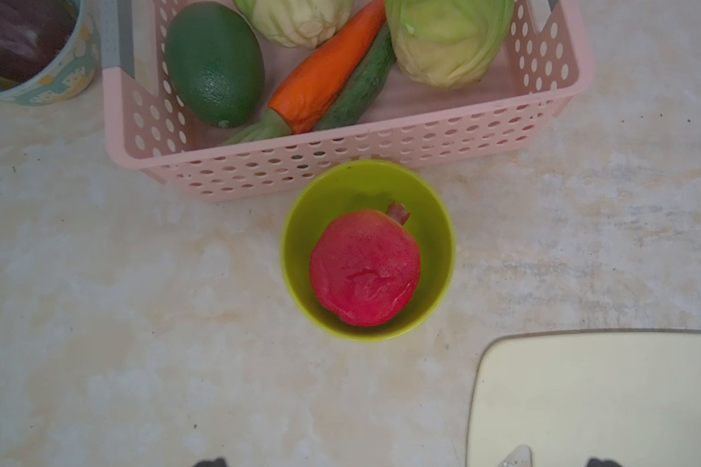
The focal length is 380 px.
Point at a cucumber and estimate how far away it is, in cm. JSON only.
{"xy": [362, 84], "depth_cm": 29.0}
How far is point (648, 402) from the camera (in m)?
0.266
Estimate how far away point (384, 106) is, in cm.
30.8
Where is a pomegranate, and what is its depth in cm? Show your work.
Pixel: (364, 268)
Edge pixels: (310, 281), (420, 256)
Apparent span = √((420 − 310)² + (281 − 256)²) = 113 px
Physical span ≈ 6.7 cm
Depth = focal length × physical span / apparent span = 380 × 6.7 / 113 = 22.5 cm
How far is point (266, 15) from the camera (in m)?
0.262
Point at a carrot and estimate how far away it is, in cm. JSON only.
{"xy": [332, 64], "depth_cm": 28.7}
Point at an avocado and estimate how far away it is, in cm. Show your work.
Pixel: (215, 64)
Edge pixels: (167, 71), (263, 58)
Apparent span = √((263 − 167)² + (71 − 58)²) = 97 px
Physical span ≈ 6.4 cm
Depth = focal length × physical span / apparent span = 380 × 6.4 / 97 = 25.1 cm
